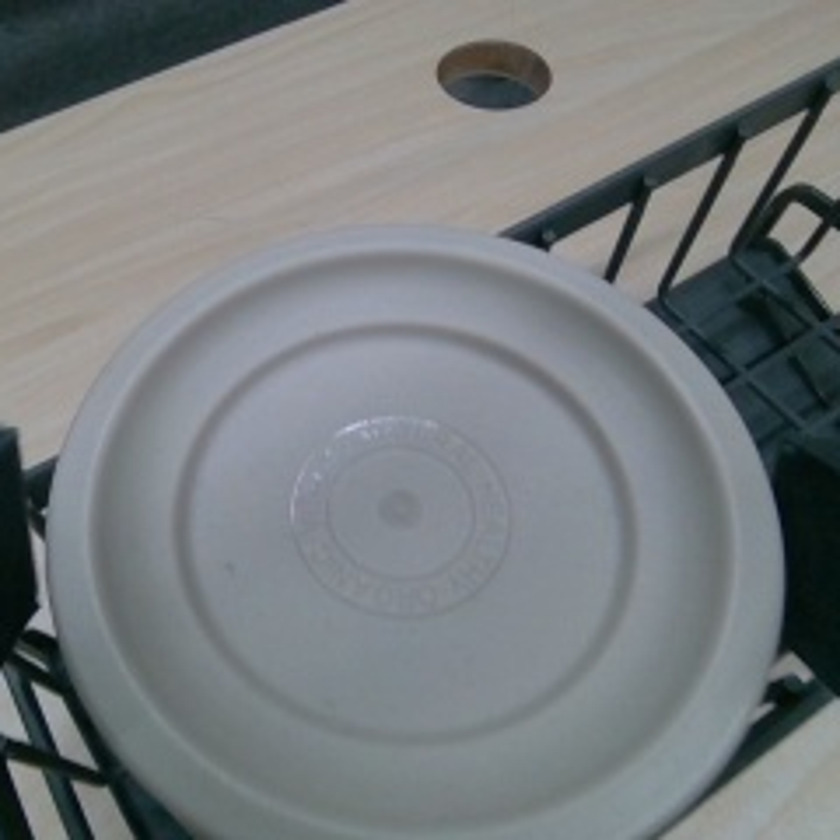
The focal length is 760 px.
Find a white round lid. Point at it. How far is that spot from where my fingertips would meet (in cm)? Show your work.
Where the fingertips would meet: pixel (386, 470), depth ≈ 11.4 cm
White round lid: pixel (418, 533), depth ≈ 8.5 cm
Forward = object depth - fingertip depth = 8.5 - 11.4 = -2.9 cm
Right of the fingertips ≈ 0.1 cm
Down from the fingertips ≈ 0.5 cm
Total distance = √(forward² + right² + down²) = √((-2.9)² + 0.1² + 0.5²) = 2.9 cm
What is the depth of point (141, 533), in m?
0.084
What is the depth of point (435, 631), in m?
0.080
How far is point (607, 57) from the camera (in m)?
0.336
